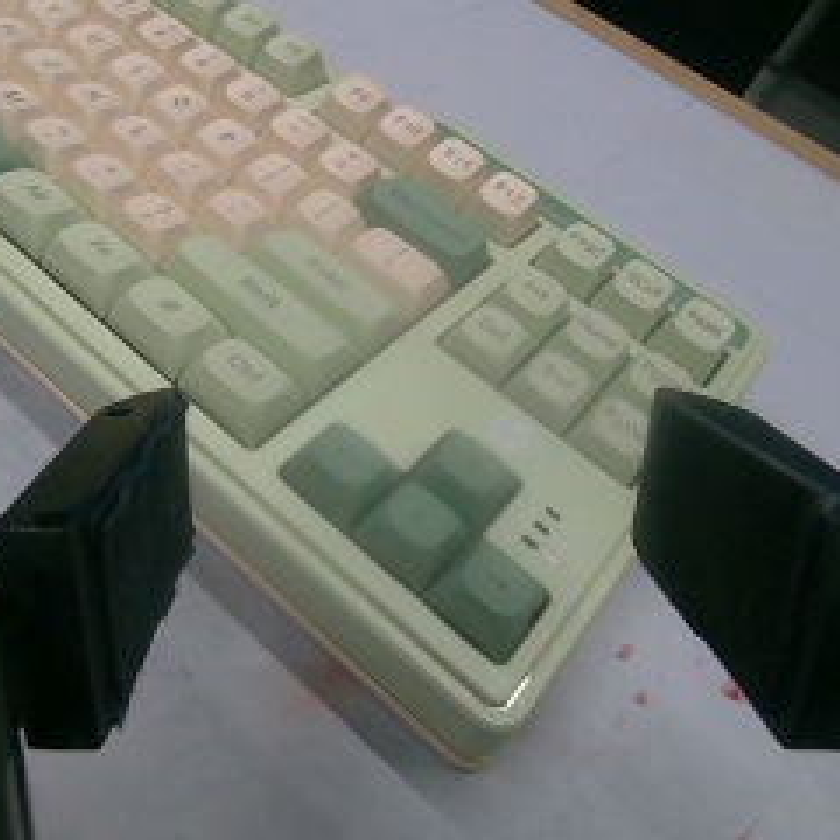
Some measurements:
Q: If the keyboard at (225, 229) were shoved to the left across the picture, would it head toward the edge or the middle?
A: the edge
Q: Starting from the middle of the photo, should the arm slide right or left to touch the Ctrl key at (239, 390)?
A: left
